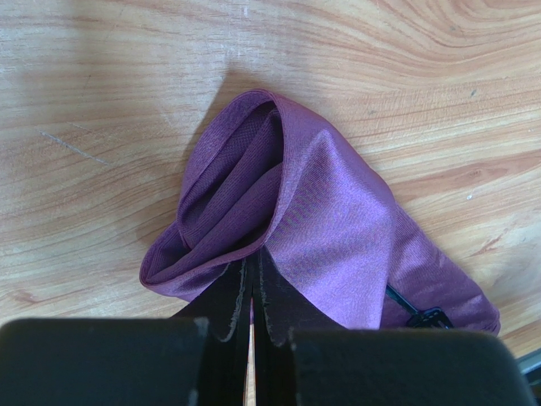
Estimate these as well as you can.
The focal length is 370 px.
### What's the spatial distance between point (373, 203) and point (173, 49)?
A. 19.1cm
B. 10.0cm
B

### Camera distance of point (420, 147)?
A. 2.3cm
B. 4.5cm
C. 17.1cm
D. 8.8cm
C

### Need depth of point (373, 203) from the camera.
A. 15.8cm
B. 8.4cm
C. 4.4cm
A

